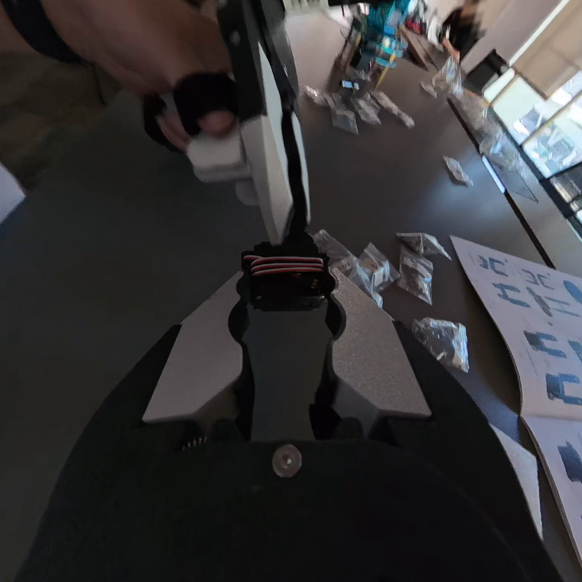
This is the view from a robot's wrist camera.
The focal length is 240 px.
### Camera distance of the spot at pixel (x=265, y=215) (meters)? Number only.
0.138

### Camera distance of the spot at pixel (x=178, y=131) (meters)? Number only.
0.171

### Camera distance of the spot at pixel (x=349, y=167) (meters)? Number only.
0.309

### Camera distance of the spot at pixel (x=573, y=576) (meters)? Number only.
0.158

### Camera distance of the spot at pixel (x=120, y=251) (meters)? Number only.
0.160

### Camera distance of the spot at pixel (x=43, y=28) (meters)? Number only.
0.149

